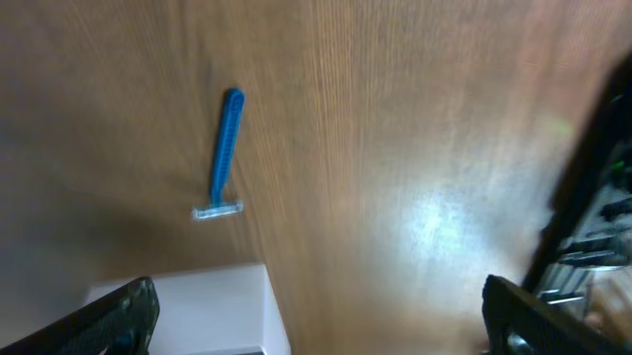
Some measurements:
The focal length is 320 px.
Along the camera's viewing axis, point x=550, y=258 is 384 mm out.
Of point x=308, y=277 and point x=448, y=84, the camera is farther from point x=308, y=277.
Seen from the camera, point x=179, y=77 lies at a depth of 220 mm.
In camera coordinates, point x=411, y=225 has a depth of 336 mm.
Of the two, point x=99, y=233 and point x=484, y=67, the farther is point x=99, y=233.
The Euclidean distance from point x=179, y=77 to point x=99, y=233 measures 181 mm.
The 3D distance between point x=411, y=225 and point x=448, y=84 comes to 152 mm.
The real-world distance between point x=308, y=277 and point x=550, y=258 is approximately 291 mm.
